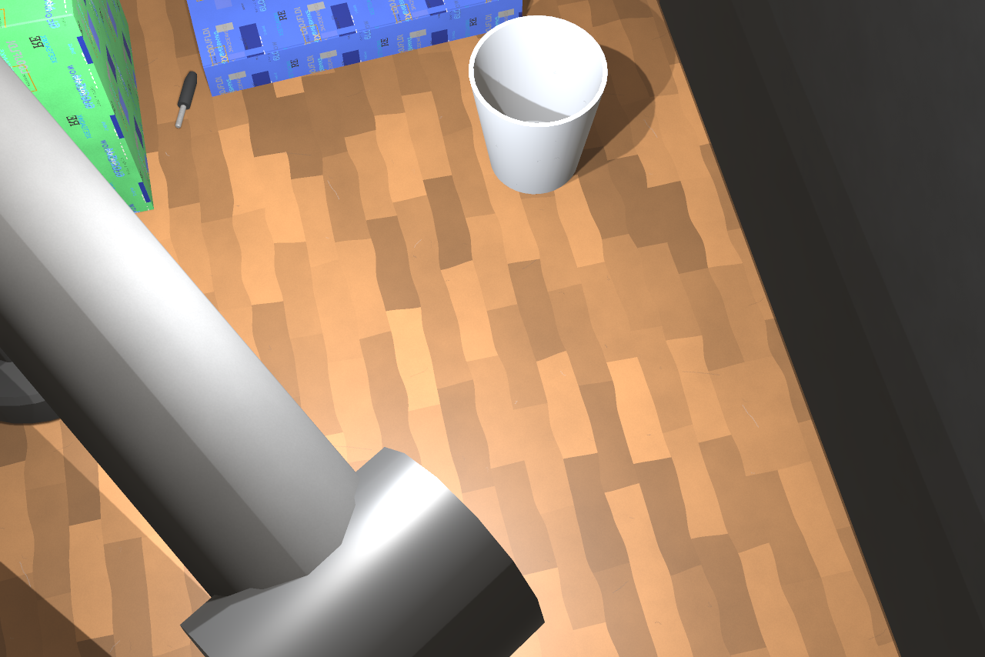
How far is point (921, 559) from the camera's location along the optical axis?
118.3cm

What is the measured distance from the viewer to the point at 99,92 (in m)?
0.807

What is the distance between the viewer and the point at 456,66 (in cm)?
97.9

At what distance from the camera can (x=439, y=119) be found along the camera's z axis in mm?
958

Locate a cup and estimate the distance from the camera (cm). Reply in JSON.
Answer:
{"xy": [536, 90], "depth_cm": 92.8}

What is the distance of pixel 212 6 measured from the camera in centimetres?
96.1

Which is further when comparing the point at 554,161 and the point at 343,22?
the point at 343,22

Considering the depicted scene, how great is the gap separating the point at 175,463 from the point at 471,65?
1.355 ft

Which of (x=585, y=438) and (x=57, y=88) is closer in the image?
(x=57, y=88)

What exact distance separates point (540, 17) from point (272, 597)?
1.582 feet

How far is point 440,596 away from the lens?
0.520 meters

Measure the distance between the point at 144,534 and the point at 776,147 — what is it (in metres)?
0.771

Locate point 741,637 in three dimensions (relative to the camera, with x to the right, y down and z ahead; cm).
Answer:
(14.4, 17.9, 79.0)

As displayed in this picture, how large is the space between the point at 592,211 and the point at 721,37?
58.5 cm

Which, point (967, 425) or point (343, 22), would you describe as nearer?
point (343, 22)

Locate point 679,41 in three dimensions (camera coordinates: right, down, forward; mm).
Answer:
(218, -336, 1592)

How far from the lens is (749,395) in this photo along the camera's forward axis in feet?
2.822

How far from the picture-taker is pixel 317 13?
0.959 meters
